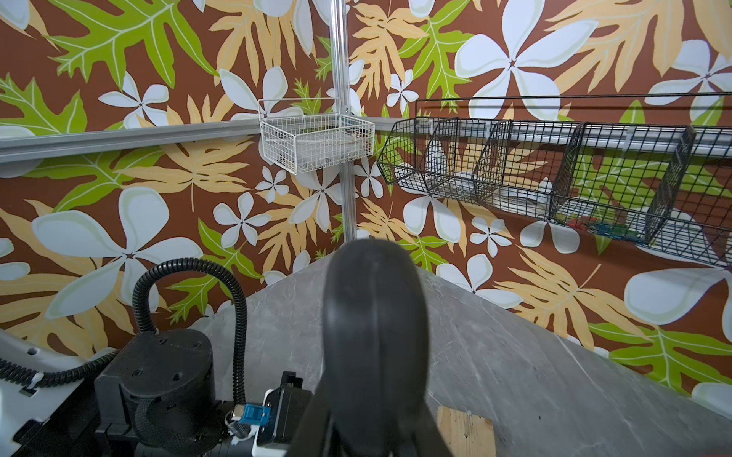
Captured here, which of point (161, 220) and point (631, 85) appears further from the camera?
point (161, 220)

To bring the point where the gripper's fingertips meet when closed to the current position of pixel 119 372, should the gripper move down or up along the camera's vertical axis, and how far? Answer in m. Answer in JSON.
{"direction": "down", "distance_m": 0.048}

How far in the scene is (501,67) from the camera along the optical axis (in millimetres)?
495

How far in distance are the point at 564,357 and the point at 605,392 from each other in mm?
73

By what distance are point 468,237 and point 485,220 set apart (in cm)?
6.4

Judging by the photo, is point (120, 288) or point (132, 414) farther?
point (120, 288)

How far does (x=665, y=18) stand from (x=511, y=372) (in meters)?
0.55

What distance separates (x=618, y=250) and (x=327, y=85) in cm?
77.8

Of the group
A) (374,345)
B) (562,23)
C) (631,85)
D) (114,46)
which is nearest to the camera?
(374,345)

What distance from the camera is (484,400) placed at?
44.4cm

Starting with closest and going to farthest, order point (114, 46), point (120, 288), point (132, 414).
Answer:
point (132, 414) → point (114, 46) → point (120, 288)

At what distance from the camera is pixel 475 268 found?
26.76 inches

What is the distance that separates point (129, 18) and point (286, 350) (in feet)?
2.11

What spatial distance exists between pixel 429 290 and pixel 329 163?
1.346 feet

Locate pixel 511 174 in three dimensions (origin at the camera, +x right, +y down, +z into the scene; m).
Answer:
(0.309, -0.105, 0.538)

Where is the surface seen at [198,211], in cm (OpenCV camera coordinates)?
(-39.4, -3.7, 61.0)

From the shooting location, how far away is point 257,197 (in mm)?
705

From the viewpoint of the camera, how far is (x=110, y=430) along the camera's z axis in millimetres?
199

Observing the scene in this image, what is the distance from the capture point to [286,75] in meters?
0.67

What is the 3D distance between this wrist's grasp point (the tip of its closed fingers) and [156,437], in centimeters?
20.8

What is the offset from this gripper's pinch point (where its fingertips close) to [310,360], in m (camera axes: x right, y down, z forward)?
(-0.111, 0.203, 0.432)

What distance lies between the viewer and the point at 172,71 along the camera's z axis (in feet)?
1.67

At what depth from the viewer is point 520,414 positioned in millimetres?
423

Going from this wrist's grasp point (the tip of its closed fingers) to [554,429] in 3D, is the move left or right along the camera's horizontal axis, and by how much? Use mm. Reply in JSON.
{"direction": "right", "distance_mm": 299}

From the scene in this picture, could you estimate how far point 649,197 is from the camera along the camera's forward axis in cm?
41.4

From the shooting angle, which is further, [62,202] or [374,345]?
[62,202]

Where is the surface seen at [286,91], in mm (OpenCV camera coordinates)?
(-207, -338, 682)
